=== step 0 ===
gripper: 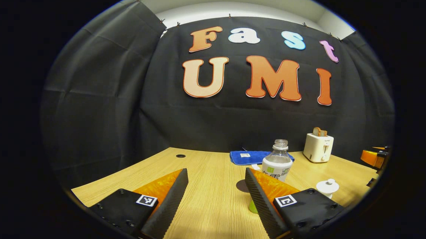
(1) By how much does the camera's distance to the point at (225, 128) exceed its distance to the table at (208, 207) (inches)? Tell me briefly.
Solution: 17.5 inches behind.
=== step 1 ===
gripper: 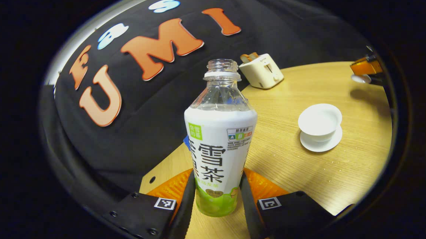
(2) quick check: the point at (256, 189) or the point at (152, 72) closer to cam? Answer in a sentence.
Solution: The point at (256, 189) is closer to the camera.
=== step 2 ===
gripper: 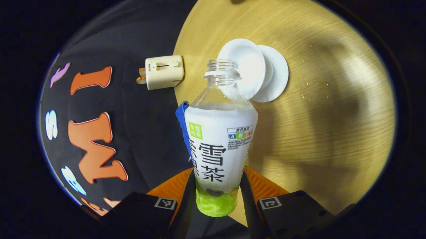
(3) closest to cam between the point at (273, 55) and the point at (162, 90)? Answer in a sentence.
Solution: The point at (273, 55) is nearer.
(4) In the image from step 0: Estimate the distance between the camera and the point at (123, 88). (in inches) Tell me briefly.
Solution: 23.7 inches, roughly.
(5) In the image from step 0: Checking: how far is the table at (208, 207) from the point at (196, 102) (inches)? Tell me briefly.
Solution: Roughly 22.9 inches.
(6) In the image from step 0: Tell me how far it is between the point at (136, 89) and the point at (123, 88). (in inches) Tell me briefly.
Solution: About 4.3 inches.
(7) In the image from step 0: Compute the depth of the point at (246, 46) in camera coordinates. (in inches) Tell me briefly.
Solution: Looks like 24.5 inches.
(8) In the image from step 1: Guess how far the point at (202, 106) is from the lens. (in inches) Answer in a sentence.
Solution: It's 3.4 inches away.
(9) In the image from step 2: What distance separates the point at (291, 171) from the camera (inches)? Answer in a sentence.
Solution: I'd say 5.8 inches.
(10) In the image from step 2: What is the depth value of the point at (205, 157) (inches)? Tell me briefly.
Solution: Estimated at 3.5 inches.
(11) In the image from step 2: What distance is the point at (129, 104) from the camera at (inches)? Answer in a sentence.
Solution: It's 19.5 inches away.
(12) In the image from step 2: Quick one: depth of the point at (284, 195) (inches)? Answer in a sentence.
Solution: I'd say 2.4 inches.
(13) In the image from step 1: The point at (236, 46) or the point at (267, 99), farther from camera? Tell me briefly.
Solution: The point at (236, 46), by depth.
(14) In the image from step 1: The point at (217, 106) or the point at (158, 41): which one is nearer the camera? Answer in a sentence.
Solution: The point at (217, 106) is closer.
